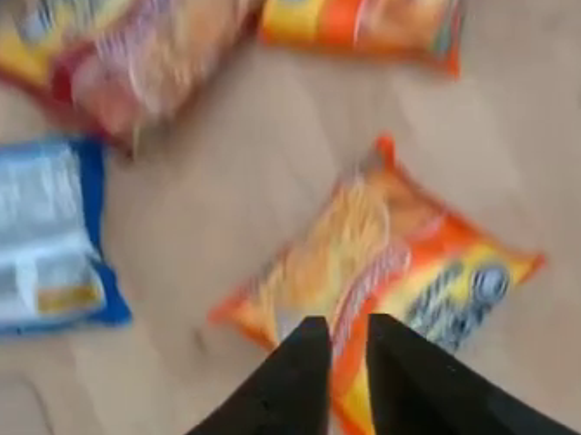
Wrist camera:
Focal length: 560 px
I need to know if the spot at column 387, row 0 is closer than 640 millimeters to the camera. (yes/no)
Yes.
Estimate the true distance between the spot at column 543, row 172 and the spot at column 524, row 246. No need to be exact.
About 44 millimeters.
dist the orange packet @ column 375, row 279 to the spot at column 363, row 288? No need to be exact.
About 8 millimeters.
